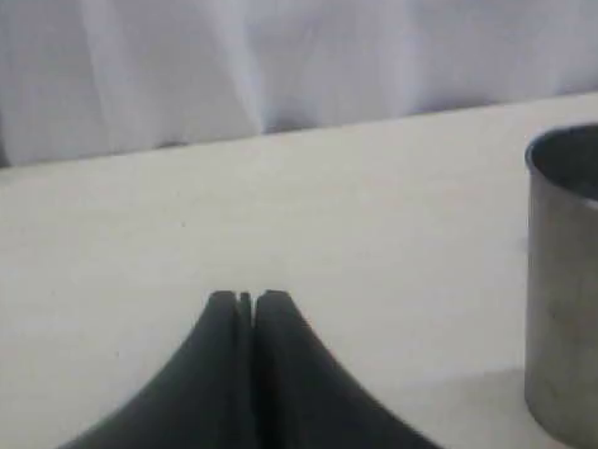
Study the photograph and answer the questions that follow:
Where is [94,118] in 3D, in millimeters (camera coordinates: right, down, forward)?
(-219, -113, 654)

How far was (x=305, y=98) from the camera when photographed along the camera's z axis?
2.236ft

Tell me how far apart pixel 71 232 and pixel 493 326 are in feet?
1.157

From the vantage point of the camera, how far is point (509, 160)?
0.580 m

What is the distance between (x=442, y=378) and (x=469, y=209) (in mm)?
186

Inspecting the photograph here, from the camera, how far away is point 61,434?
0.356m

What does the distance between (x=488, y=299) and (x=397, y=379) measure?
0.311 ft

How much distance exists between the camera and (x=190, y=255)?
0.495 meters

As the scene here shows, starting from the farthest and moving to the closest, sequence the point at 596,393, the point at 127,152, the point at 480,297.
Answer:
1. the point at 127,152
2. the point at 480,297
3. the point at 596,393

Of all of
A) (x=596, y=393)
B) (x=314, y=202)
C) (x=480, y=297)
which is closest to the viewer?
(x=596, y=393)

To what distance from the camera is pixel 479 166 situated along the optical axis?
0.576m

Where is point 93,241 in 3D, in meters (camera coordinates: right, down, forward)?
(-0.176, 0.015, 0.524)

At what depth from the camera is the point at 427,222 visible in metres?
0.506

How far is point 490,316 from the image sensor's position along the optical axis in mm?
411

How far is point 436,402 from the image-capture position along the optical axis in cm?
35.7

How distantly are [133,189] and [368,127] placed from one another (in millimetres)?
254

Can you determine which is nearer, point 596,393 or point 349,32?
point 596,393

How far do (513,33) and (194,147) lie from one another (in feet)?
1.184

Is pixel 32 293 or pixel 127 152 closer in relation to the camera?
pixel 32 293

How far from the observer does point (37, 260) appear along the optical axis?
0.507m

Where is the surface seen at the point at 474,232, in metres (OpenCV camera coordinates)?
(0.134, 0.006, 0.490)

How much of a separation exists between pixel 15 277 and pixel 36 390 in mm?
134
